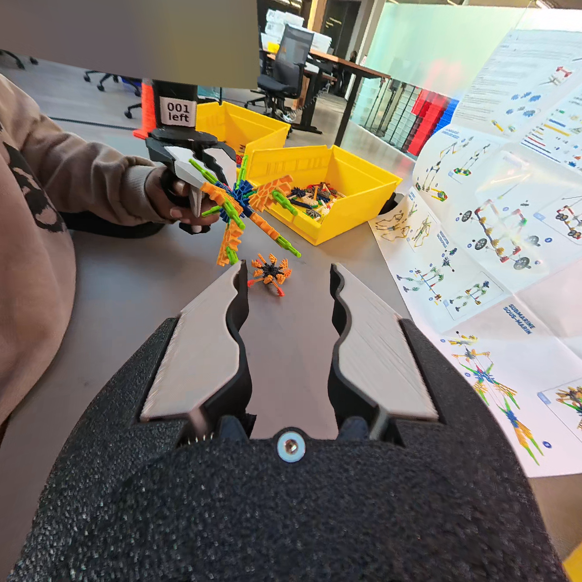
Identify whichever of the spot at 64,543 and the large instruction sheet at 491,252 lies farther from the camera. the large instruction sheet at 491,252
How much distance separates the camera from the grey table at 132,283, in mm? 322 millimeters
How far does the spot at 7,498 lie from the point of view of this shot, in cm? 17.0 centimeters
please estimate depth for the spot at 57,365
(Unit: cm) 23.5 centimeters
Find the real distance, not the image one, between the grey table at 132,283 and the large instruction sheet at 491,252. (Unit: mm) 506 millimeters
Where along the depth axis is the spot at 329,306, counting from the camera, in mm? 375 millimeters
